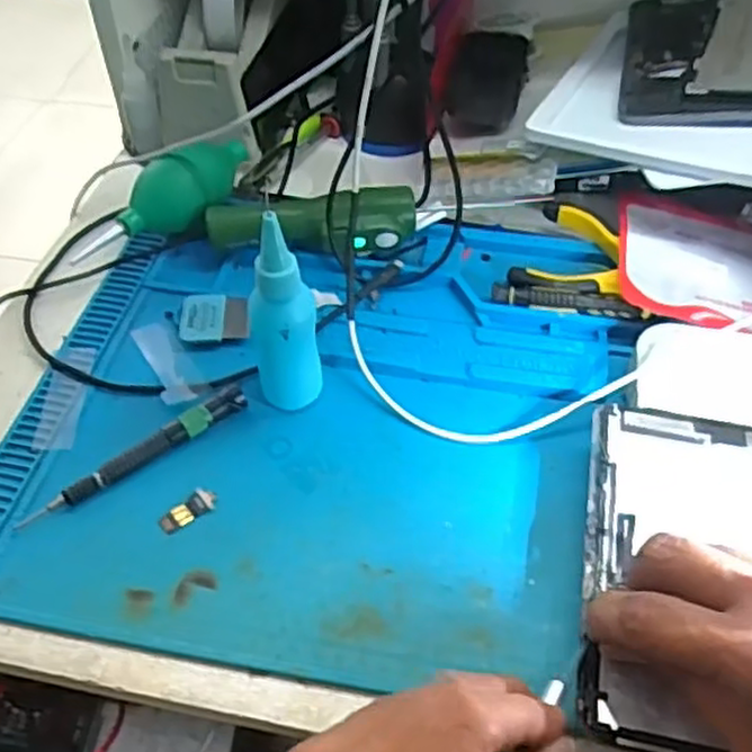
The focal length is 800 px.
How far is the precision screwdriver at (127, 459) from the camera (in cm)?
42.6
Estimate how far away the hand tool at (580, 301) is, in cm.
49.9
